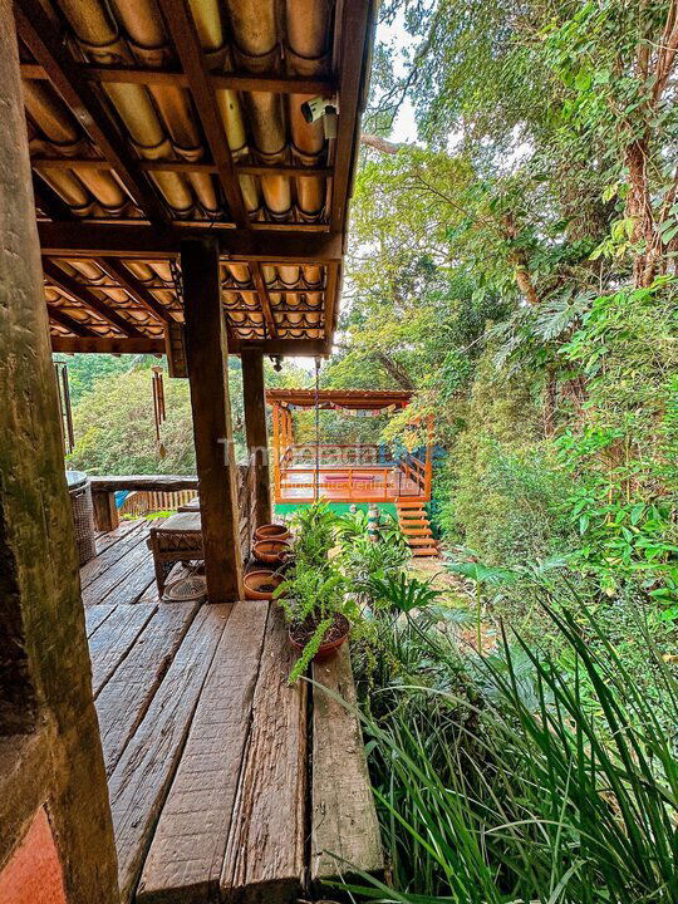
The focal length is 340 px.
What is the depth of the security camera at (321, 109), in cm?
109.4
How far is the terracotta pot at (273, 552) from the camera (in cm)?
301.0
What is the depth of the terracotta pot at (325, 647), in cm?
168.7
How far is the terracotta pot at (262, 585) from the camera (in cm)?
239.3
